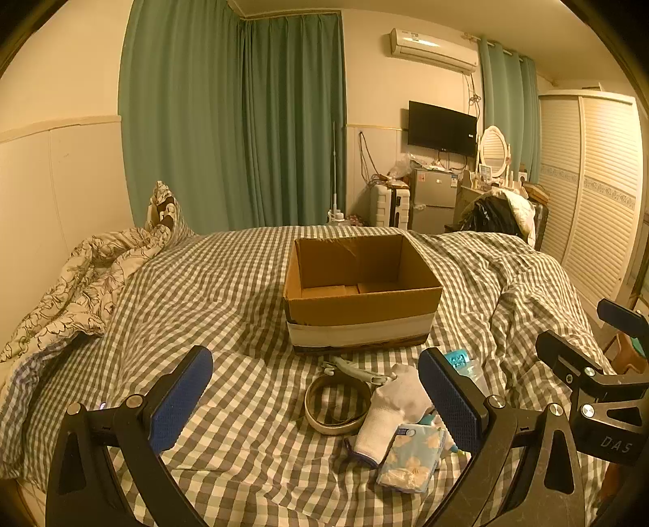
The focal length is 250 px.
The camera is separated from the surface at (299, 138) by 204 cm.
With the surface at (141, 231) set to zero depth, the surface at (373, 157) sits at 144 cm.
The surface at (212, 278) sits 53 cm from the camera.
The distance between the lens and the surface at (381, 393) is 24 cm.
